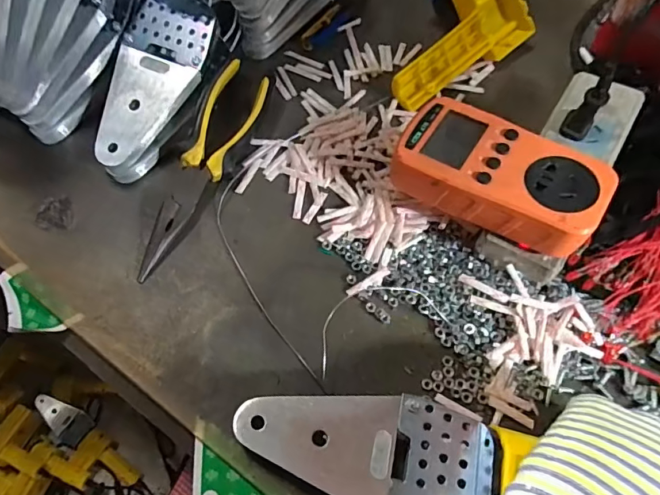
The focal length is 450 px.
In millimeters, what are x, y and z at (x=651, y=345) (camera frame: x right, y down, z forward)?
(213, 67, 315)

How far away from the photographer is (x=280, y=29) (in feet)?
1.334

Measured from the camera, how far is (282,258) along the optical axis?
0.323 meters

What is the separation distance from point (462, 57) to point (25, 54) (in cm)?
33.9

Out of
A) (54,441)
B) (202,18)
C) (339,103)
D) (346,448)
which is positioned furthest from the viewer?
(54,441)

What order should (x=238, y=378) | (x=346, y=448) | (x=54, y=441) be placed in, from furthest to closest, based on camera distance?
(x=54, y=441) > (x=238, y=378) > (x=346, y=448)

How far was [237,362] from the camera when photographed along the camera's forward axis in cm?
28.5

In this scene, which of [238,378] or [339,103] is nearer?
[238,378]

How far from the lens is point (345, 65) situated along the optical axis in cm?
40.9

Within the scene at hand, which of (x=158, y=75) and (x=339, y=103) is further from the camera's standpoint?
(x=339, y=103)

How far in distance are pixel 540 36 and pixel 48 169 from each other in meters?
0.445

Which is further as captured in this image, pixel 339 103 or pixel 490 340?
pixel 339 103

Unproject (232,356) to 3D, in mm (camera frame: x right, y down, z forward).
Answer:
(-65, 72, 287)

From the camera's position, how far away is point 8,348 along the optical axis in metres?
0.940

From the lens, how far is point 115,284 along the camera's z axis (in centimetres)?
30.0

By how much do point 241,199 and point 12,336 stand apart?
0.925m

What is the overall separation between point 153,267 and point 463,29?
32.2 cm

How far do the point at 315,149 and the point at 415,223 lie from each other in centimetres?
9.8

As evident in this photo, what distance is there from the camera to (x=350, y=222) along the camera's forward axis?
33.5cm

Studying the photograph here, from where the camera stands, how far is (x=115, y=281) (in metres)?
0.301

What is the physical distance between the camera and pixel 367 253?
32.4 centimetres

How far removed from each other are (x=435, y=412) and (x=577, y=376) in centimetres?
10.8

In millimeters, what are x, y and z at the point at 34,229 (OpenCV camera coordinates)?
(-218, -13, 312)
